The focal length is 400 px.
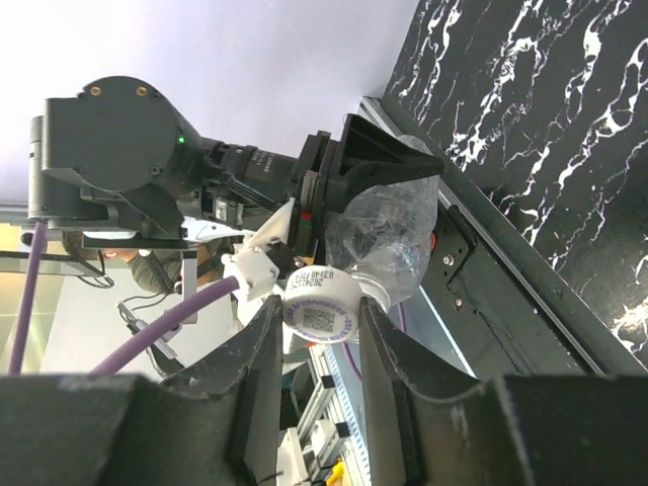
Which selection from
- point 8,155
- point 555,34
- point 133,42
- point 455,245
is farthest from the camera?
point 8,155

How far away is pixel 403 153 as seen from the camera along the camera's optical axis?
0.286 m

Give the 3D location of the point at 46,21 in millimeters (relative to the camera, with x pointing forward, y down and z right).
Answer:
(543, -312, -390)

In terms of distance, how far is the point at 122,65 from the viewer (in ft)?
1.980

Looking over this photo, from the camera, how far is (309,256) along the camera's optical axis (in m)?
0.247

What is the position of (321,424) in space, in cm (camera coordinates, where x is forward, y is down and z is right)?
(88.5, 39.7, -1.5)

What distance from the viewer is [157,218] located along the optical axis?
0.756 feet

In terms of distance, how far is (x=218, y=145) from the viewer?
0.863ft

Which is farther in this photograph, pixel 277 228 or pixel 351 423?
pixel 351 423

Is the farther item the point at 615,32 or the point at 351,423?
the point at 351,423

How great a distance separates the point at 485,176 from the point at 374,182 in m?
0.269

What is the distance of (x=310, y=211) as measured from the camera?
23.2cm

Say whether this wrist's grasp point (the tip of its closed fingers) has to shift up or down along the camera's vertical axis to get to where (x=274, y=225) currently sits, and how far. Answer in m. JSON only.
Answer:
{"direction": "up", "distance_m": 0.031}

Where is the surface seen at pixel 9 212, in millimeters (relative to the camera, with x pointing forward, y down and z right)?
(695, -62, -565)

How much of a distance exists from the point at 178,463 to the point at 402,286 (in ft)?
0.655

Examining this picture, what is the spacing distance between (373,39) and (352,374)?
2.014 ft

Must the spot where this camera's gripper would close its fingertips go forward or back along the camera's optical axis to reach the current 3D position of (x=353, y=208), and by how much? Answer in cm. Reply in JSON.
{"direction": "forward", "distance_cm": 10.8}

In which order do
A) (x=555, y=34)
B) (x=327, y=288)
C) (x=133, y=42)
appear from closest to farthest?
(x=327, y=288) < (x=555, y=34) < (x=133, y=42)

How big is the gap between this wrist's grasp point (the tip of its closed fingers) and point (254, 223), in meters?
0.125

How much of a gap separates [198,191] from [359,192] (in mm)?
103

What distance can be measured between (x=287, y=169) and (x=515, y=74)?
0.318 meters

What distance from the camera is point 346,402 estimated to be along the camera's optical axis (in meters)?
0.800

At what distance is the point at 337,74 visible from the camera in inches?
27.65

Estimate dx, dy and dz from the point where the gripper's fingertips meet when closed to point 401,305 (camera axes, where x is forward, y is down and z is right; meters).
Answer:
(0.462, 0.070, 0.115)

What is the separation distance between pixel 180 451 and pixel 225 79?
701 millimetres

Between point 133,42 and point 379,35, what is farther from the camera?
point 379,35

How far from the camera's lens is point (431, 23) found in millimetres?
563
